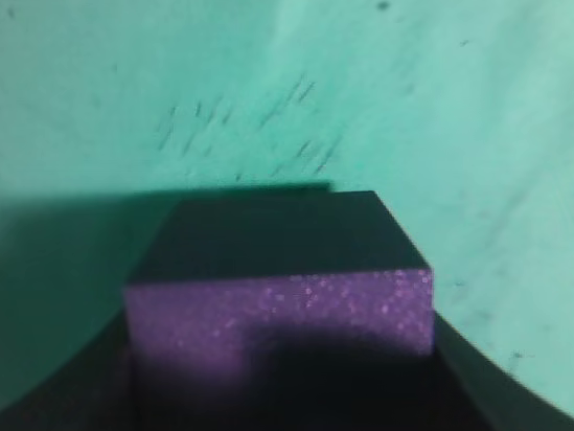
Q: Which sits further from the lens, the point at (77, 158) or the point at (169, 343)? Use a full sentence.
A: Comparing the point at (169, 343) with the point at (77, 158), the object at greater depth is the point at (77, 158).
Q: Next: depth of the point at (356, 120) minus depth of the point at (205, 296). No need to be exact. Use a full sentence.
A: Compared with the point at (205, 296), the point at (356, 120) is farther from the lens by 6 centimetres.
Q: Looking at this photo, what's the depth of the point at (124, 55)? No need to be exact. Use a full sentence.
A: Along the camera's viewing axis, the point at (124, 55) is 14 centimetres out.
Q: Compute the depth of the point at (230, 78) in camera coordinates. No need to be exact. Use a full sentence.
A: The estimated depth of the point at (230, 78) from the camera is 14 centimetres.
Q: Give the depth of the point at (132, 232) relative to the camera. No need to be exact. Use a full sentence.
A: From where the picture was taken, the point at (132, 232) is about 16 centimetres away.
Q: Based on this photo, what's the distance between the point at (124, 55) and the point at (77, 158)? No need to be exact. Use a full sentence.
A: The distance separating the point at (124, 55) and the point at (77, 158) is roughly 3 centimetres.
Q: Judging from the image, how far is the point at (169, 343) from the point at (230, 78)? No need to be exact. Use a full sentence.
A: The distance separating the point at (169, 343) and the point at (230, 78) is roughly 8 centimetres.
